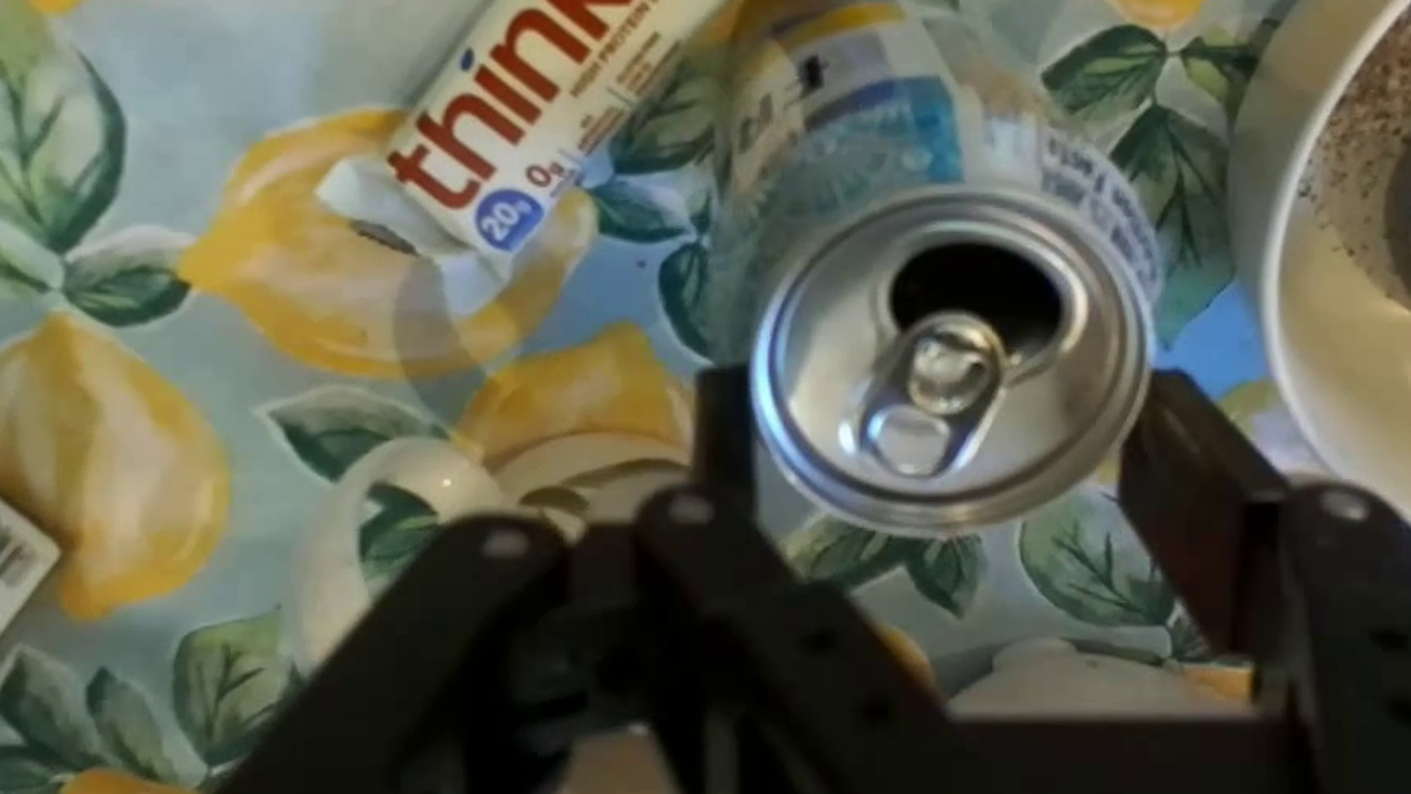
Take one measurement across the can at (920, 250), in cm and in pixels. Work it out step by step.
Real size ~ 6.3 cm
Opposite edges: (713, 238), (1159, 265)
Size in the image = sqrt((1159 - 713)**2 + (265 - 238)**2) = 447 px
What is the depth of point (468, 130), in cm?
24.6
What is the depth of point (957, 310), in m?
0.160
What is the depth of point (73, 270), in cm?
27.6
